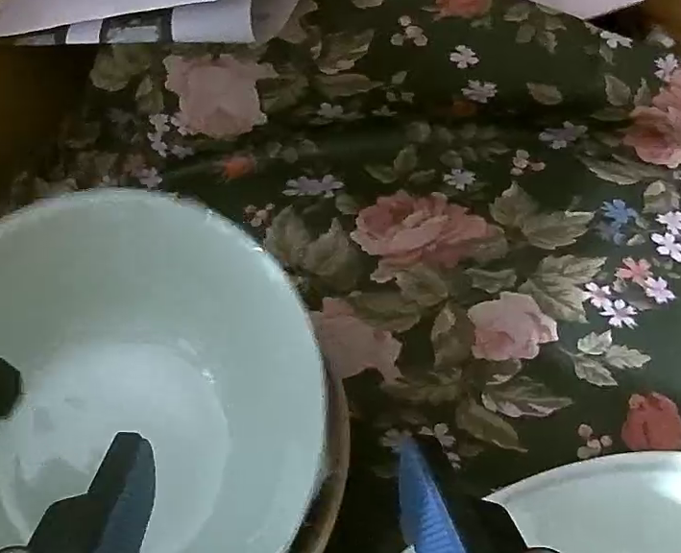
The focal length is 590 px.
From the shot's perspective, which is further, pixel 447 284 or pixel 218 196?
pixel 218 196

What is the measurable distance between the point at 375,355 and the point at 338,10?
150 millimetres

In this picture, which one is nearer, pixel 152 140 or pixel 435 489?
pixel 435 489

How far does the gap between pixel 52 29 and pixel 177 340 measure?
18.6cm

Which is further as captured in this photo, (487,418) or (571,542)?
(487,418)

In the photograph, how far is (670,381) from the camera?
19.8 centimetres

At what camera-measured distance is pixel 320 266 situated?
0.269 meters

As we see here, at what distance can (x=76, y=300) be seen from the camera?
0.582 ft

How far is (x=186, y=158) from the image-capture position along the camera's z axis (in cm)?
32.4

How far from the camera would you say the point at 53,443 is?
0.536 feet

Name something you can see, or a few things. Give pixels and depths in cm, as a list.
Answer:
- floral-clothed desk (578, 246): 24.6 cm

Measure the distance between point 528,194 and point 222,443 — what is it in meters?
0.187

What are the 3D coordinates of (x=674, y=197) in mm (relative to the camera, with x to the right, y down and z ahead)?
(161, -39, 252)

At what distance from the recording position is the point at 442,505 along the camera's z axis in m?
0.093

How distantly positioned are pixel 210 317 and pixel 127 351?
0.105ft

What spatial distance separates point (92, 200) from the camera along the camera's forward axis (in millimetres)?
170

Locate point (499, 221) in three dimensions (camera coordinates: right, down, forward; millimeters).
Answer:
(73, -25, 264)

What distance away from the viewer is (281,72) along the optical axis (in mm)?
268
